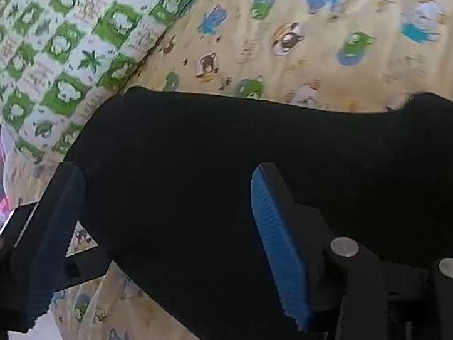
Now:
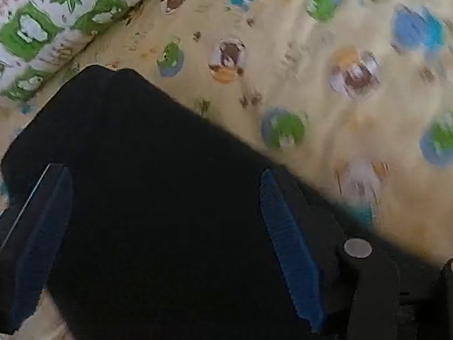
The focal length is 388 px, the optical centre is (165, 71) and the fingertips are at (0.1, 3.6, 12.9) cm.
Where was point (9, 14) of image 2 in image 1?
[48, 83]
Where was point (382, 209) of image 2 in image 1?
[321, 105]
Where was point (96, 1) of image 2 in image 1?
[111, 61]
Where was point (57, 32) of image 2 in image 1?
[87, 90]
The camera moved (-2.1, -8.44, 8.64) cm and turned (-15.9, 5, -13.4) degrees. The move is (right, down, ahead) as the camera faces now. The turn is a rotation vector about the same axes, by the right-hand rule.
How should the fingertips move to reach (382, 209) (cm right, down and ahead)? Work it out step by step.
Same point in image 1: (321, 105)
Lens distortion: too large to triangulate
Estimated depth ~ 14.7 cm
Right of the camera ~ 9.8 cm
Down from the camera ~ 6.2 cm
From the fingertips = (right, down, depth) - fingertips = (9.8, 6.2, 14.7) - (0.1, 3.6, 12.9) = (9.7, 2.6, 1.8) cm
Between the fingers? no
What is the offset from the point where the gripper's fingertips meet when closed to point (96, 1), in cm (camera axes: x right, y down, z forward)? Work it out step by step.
Same point in image 1: (111, 61)
Lens distortion: small
Without the rotation = (111, 61) rotated by (15.9, -5, 13.4) degrees = (90, -68)
Shift in y = -68 - 1 = -69 px
Pixels from centre = -68 - 71 = -139 px
Depth = (focal length * move down - pixels from centre * move ahead) / shift = (388 * (-8.44) - (-139) * 8.64) / (-69) = (-3274.72 - (-1200.96)) / (-69) = -2073.76 / (-69) = 30.1 cm
Right of the camera ~ -5.5 cm
Down from the camera ~ -5.6 cm
From the fingertips = (right, down, depth) - fingertips = (-5.5, -5.6, 30.1) - (0.1, 3.6, 12.9) = (-5.6, -9.2, 17.2) cm
Between the fingers? no
